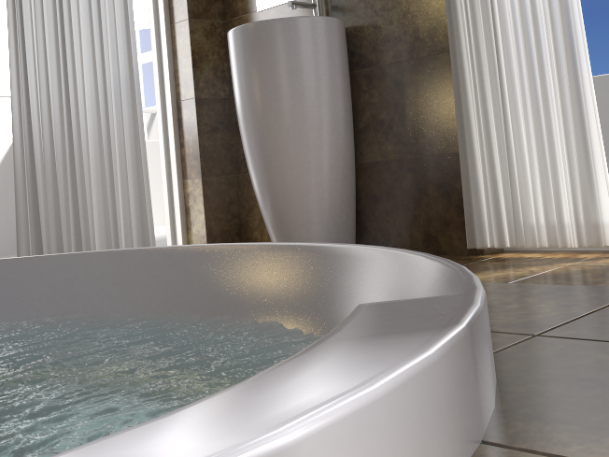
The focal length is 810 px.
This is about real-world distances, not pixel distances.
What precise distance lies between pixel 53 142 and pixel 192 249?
4.98 ft

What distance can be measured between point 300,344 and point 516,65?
1.67 metres

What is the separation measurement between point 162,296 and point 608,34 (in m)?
16.1

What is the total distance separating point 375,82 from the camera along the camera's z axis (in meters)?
3.06

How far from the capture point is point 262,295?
1.51 metres

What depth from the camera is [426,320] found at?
27.0 inches

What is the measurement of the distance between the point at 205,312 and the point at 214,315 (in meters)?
0.03

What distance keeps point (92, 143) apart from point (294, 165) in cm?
84

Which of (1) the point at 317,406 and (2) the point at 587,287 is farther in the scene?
(2) the point at 587,287

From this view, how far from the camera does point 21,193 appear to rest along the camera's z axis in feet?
9.55

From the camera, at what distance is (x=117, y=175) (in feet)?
10.6

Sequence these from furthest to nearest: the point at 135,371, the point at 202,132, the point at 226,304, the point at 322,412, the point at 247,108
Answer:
the point at 202,132 > the point at 247,108 > the point at 226,304 > the point at 135,371 > the point at 322,412

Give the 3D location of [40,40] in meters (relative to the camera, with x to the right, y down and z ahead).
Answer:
(-1.00, -0.70, 2.96)

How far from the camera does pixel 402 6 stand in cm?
292

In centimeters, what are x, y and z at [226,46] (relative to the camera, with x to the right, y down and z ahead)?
(-36, -84, 365)

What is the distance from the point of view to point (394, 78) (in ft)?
9.81

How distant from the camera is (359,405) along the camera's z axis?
1.55 feet

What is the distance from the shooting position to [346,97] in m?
2.98

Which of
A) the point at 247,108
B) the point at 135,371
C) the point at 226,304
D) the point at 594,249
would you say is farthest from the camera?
the point at 247,108

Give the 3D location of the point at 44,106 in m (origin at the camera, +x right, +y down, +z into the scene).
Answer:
(-0.97, -0.45, 2.97)

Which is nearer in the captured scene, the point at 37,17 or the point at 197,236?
the point at 37,17

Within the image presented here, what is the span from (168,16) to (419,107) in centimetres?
135

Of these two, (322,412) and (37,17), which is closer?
(322,412)
